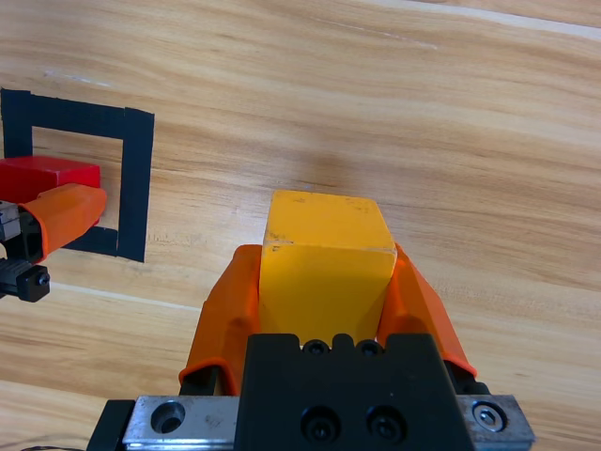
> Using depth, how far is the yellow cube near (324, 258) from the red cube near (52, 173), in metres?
A straight line from the yellow cube near (324, 258) to the red cube near (52, 173) would be 0.168 m long.
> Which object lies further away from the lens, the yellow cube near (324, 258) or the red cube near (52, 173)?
Of the yellow cube near (324, 258) and the red cube near (52, 173), the more distant from the viewpoint is the red cube.
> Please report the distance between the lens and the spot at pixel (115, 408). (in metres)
The spot at pixel (115, 408) lies at roughly 0.079 m from the camera.
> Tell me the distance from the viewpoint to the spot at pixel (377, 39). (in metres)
The spot at pixel (377, 39) is at a depth of 0.218 m.
